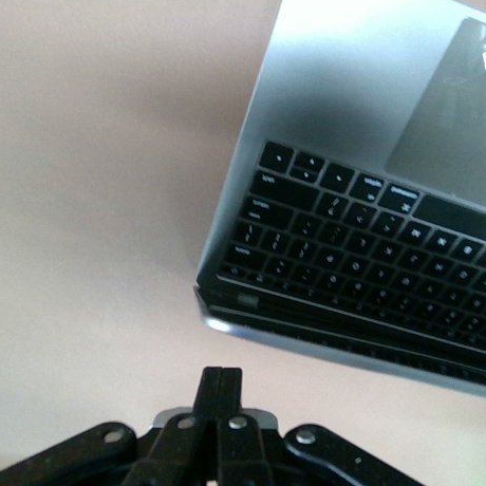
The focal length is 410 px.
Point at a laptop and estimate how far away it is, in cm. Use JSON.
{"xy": [395, 235], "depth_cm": 26.1}
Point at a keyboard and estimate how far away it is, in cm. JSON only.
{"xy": [330, 235], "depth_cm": 26.2}
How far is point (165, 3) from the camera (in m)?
0.202
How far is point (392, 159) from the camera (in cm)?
23.4
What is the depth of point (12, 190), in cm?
26.4
